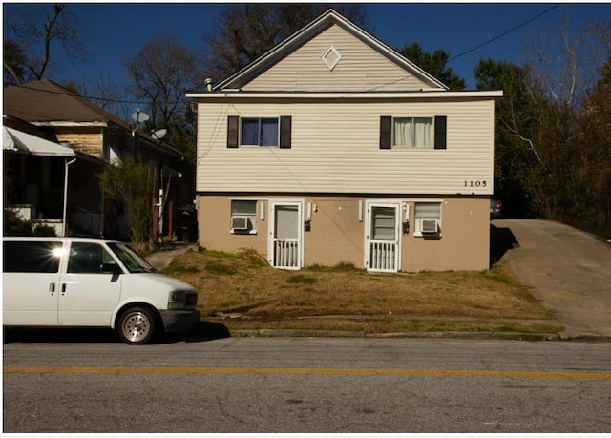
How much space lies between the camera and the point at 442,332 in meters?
12.8

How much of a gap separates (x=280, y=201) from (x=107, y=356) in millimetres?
12656

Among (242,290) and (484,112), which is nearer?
(242,290)

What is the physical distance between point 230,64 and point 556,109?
2358 centimetres

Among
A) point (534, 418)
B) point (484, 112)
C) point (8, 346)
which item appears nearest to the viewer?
point (534, 418)

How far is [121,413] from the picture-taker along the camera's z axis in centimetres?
680

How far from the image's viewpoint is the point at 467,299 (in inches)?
652

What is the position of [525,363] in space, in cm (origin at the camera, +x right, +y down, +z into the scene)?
(316, 207, 995)

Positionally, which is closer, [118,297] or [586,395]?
[586,395]

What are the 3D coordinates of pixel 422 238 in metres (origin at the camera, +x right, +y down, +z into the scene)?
(3.67, 0.60, 21.77)

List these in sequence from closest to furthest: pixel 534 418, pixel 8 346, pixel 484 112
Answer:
pixel 534 418 → pixel 8 346 → pixel 484 112

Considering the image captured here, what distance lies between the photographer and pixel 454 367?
942cm

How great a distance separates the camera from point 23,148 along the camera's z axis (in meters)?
20.3

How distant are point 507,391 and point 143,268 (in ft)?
21.7

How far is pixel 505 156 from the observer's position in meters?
43.6

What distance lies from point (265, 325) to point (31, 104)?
18.9 meters

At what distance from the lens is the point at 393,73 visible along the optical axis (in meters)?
24.1

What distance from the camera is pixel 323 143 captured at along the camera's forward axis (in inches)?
880

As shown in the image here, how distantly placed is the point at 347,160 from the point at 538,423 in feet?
52.9

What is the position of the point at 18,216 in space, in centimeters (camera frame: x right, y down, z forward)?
(-827, -8, 1998)

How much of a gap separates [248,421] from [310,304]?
892 centimetres

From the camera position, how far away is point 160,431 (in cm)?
622

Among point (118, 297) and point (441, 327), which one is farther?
point (441, 327)
